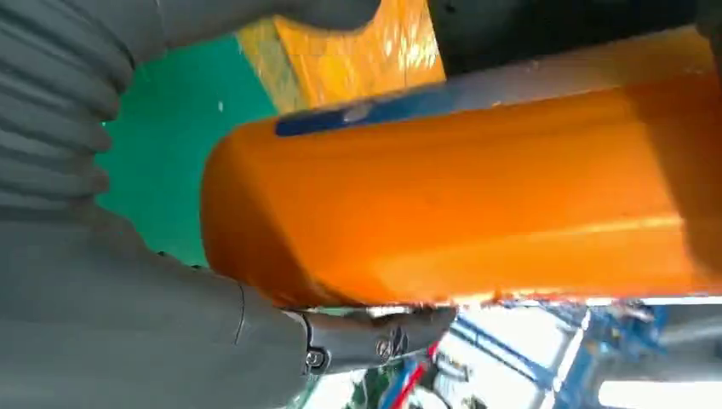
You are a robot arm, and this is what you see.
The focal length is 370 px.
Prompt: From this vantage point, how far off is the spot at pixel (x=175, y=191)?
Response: 29.0 cm.

